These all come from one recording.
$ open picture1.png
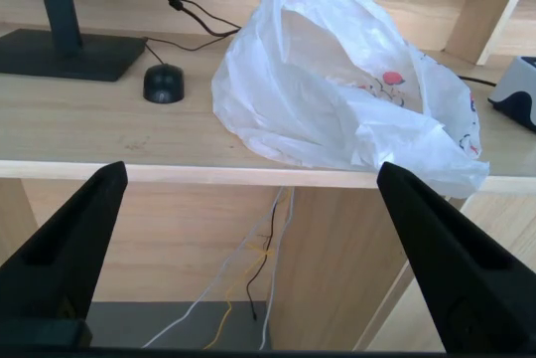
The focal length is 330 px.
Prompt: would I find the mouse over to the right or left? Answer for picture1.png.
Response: left

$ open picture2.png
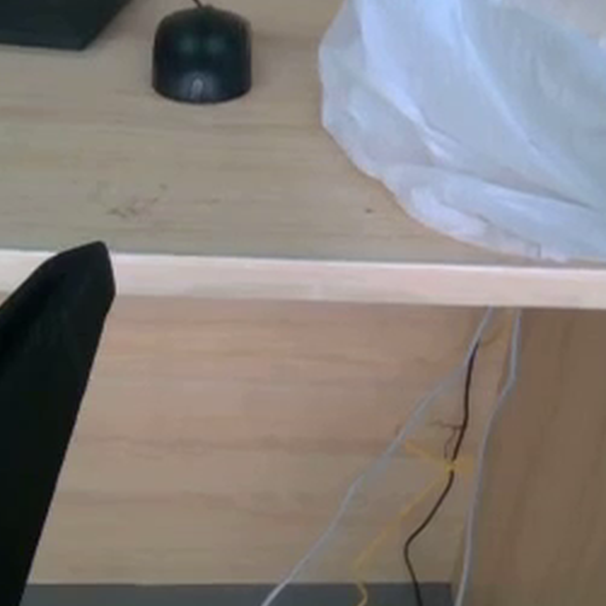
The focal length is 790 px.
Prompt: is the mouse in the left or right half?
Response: left

